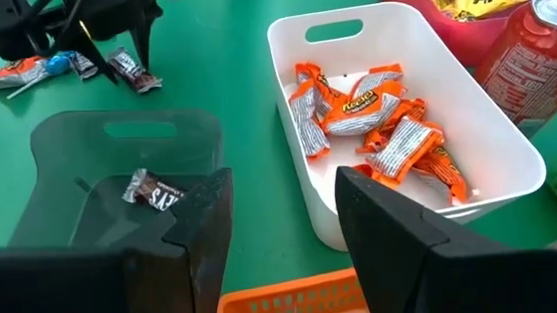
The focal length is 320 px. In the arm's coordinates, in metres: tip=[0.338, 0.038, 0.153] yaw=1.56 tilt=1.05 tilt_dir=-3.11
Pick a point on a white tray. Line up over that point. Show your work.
White tray: at (492, 154)
Going straight down, the gripper lands at: (282, 297)
Offset right in the image ≈ 0.150 m
Offset up in the image ≈ 0.075 m
Image right, in the arm's axes = (cos(yaw), sin(yaw)) = (cos(1.56), sin(1.56)) = (0.011, 1.000)
Image up, in the arm's axes = (-sin(yaw), cos(yaw)) = (-1.000, 0.011)
Move = offset right × image right + offset up × image up = 0.150 × (0.011, 1.000) + 0.075 × (-1.000, 0.011) = (-0.073, 0.151) m
Goal = tip + move = (0.338, 0.038) + (-0.073, 0.151) = (0.265, 0.189) m
Length of the move = √((-0.073)² + 0.151²) = 0.168 m
Lined up to begin with (within 0.02 m)? 0.168 ≥ 0.02, so no
